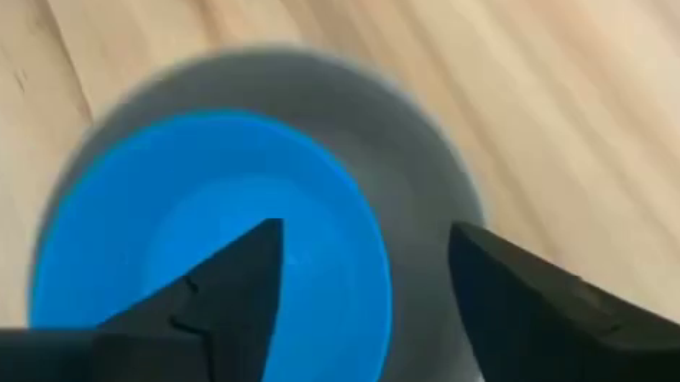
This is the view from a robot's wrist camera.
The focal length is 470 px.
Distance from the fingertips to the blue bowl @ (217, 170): 8.5 cm.
